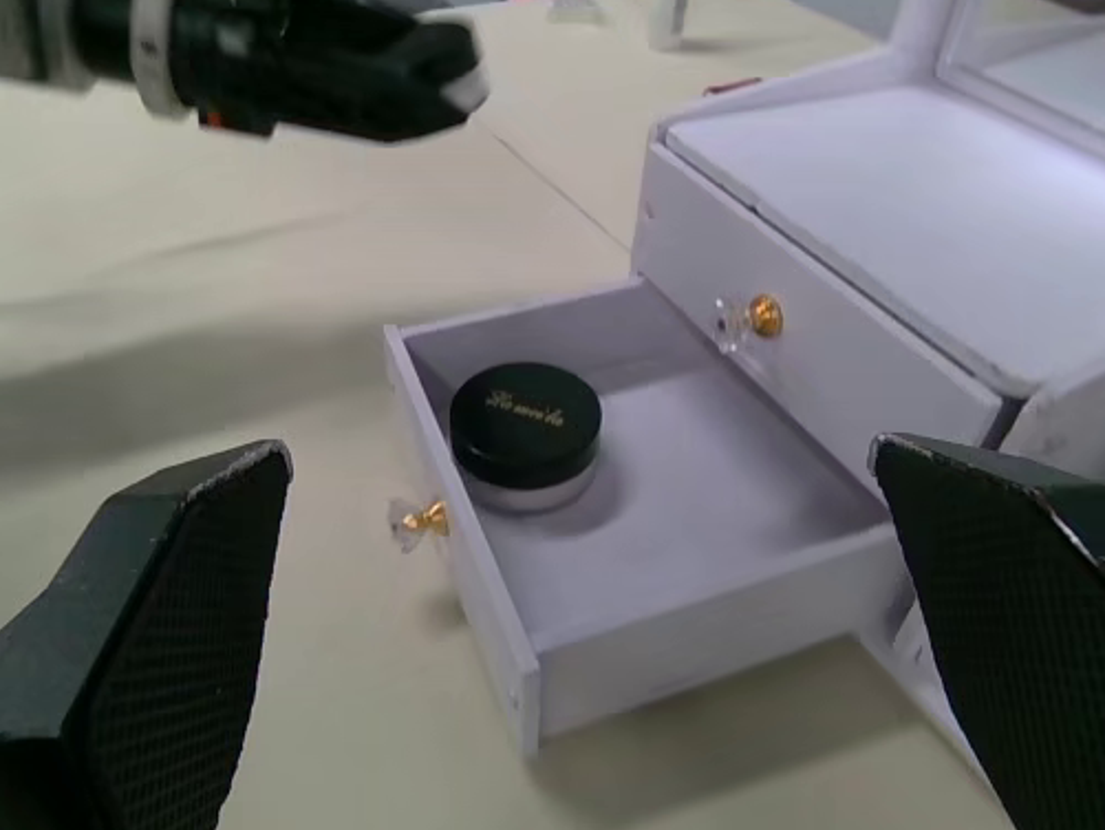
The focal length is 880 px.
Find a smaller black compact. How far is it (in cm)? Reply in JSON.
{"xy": [523, 422], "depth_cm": 30.2}
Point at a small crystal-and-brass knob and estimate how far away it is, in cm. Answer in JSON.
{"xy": [411, 522], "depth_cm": 28.1}
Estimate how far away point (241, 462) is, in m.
0.09
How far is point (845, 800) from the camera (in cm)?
25.0
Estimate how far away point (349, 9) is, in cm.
31.8
